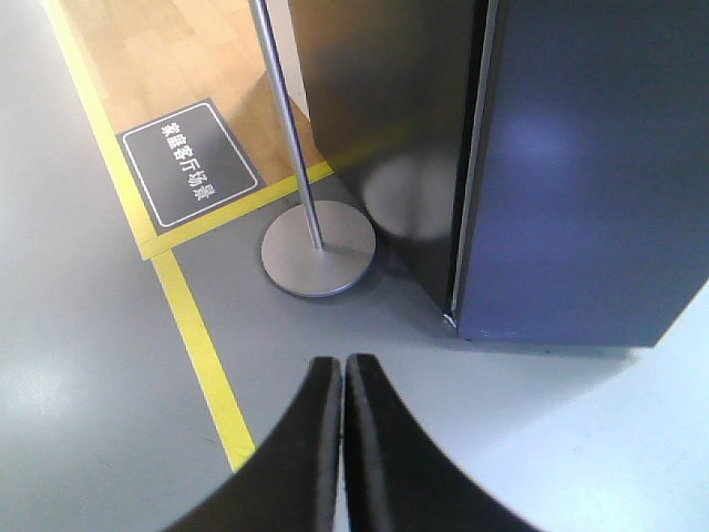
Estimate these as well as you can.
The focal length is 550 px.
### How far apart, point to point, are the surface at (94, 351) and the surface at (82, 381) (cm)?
Estimated: 7.0 centimeters.

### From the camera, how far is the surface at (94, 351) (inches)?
Roughly 48.7 inches from the viewpoint.

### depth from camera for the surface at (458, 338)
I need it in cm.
113.8 centimeters or so.

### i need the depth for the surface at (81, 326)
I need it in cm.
Close to 128.1 centimeters.

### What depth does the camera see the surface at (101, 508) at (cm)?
Somewhere near 104.5 centimeters.

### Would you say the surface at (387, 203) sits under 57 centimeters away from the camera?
No.

